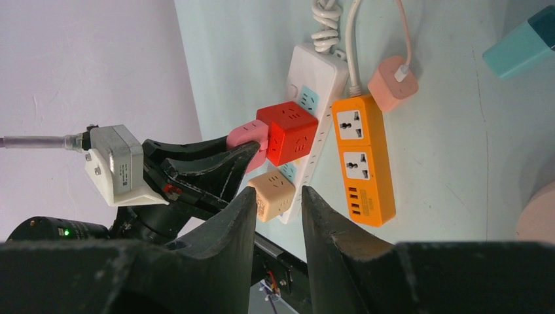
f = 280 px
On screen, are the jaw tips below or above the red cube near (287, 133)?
Below
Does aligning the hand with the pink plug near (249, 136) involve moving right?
No
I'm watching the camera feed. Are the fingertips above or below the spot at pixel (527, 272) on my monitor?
Above
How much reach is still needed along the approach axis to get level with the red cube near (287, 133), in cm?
15.7 cm
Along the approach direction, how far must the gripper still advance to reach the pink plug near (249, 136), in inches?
5.8 in
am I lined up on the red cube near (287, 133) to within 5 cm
No
